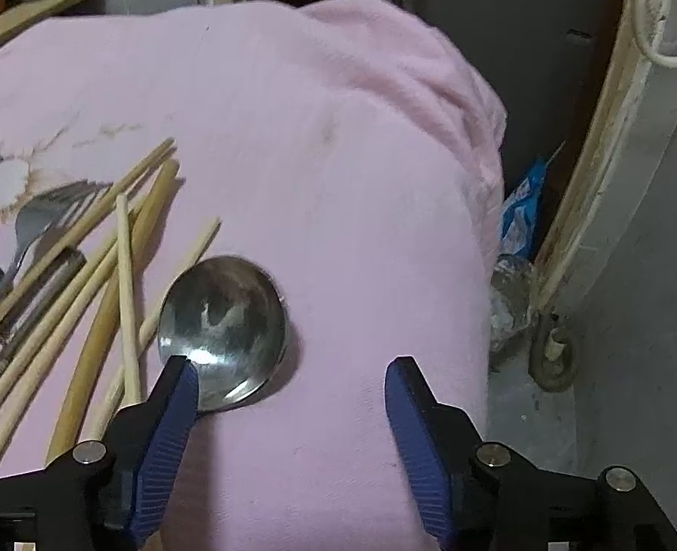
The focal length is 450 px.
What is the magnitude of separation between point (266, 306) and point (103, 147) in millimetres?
170

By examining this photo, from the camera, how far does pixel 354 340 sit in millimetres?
147

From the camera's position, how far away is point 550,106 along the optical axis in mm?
1024

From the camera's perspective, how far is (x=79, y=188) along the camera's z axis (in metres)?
0.201

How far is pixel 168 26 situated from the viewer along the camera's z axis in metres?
0.340

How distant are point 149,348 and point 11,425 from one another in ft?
0.189

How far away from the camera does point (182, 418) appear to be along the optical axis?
10.1 centimetres

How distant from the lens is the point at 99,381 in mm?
131

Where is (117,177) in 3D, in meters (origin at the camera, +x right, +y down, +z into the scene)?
(-0.113, -0.050, 0.209)

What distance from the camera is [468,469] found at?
0.078 m

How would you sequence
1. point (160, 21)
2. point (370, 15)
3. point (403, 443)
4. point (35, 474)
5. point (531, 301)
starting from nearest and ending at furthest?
point (35, 474)
point (403, 443)
point (370, 15)
point (160, 21)
point (531, 301)

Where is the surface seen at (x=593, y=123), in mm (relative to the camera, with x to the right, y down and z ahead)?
(495, -277, 731)

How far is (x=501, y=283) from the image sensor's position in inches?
38.53

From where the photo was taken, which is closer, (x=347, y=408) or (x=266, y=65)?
(x=347, y=408)

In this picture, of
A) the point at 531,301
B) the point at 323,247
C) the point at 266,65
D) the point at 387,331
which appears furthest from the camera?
the point at 531,301

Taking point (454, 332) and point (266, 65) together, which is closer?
point (454, 332)

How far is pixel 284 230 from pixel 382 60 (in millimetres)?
155

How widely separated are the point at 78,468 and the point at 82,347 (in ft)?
0.285

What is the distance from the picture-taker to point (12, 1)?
0.527m

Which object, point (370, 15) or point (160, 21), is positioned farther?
point (160, 21)

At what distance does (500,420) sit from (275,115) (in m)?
0.840

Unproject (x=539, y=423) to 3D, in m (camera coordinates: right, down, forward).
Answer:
(0.435, 0.317, 0.866)

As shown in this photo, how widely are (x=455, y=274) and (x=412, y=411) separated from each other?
0.085m
